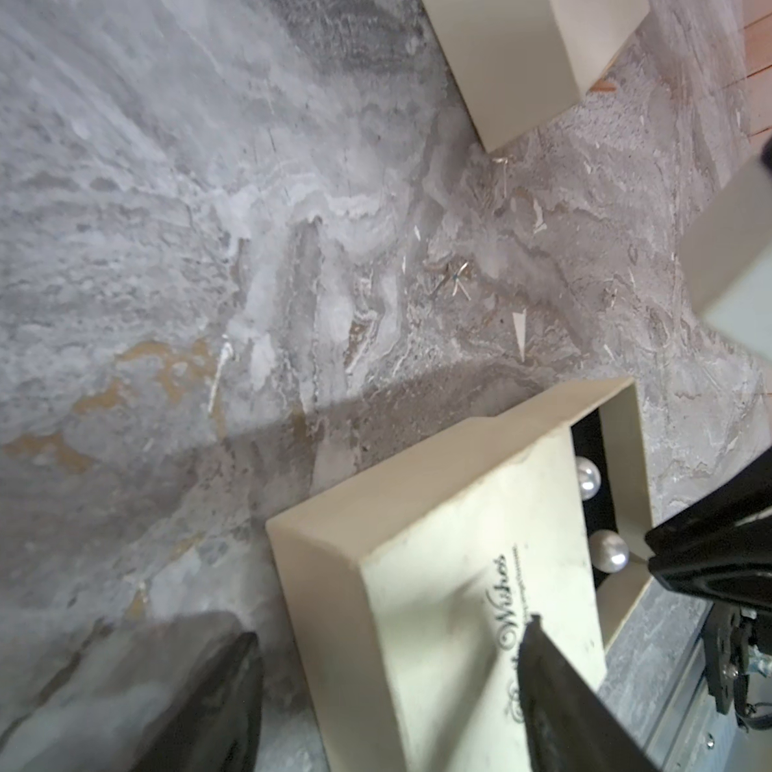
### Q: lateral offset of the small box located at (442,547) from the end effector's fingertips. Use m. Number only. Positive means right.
0.010

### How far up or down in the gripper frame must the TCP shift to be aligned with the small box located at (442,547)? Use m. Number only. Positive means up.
0.025

